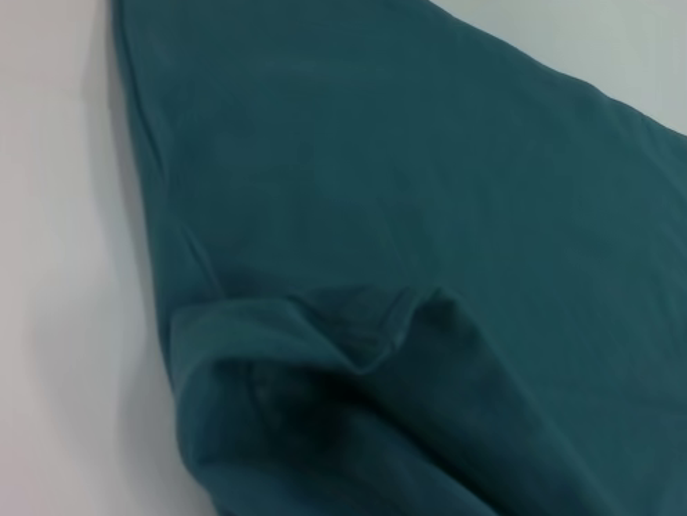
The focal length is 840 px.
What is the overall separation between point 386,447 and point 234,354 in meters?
0.056

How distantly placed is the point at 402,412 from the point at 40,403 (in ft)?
0.345

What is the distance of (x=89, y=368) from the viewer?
235 mm

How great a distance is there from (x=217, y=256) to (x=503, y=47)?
0.303 metres

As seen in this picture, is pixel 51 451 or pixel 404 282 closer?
pixel 51 451

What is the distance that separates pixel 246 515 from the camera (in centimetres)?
22.5

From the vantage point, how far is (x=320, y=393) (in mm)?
261

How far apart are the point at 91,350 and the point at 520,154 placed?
28.1 centimetres

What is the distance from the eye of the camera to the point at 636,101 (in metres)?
0.596

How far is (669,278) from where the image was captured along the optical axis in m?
0.457

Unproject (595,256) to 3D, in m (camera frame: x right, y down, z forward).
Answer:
(0.128, -0.001, 0.427)

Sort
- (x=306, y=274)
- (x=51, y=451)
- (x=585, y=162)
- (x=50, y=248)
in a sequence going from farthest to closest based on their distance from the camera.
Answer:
(x=585, y=162), (x=306, y=274), (x=50, y=248), (x=51, y=451)

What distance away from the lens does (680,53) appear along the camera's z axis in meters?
0.727

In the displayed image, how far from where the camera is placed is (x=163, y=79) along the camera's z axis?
0.325 meters

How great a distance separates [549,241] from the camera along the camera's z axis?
412 mm

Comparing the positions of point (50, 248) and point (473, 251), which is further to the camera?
point (473, 251)

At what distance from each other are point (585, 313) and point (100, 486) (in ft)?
0.812

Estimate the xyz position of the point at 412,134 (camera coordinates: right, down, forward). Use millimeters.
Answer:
(33, -59, 401)

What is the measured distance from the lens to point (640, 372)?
38.4 cm

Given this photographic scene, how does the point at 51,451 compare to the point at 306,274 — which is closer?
the point at 51,451

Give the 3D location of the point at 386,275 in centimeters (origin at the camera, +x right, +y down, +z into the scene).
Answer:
(1.7, 0.7, 32.7)

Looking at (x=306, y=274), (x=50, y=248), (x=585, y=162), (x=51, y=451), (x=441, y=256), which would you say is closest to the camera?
(x=51, y=451)
